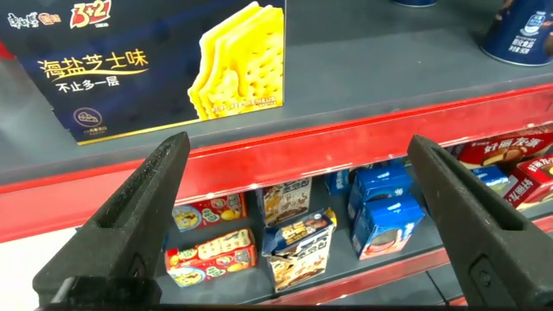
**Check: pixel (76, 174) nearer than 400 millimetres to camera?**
yes

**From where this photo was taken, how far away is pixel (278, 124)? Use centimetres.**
Depth: 21.7 centimetres.

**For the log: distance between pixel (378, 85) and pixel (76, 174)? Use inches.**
Best guess: 9.4 inches.

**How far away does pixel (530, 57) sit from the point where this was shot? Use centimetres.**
I'd estimate 26.0 centimetres.

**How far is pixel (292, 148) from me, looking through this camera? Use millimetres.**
It's about 215 millimetres away.

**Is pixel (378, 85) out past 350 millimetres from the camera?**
no

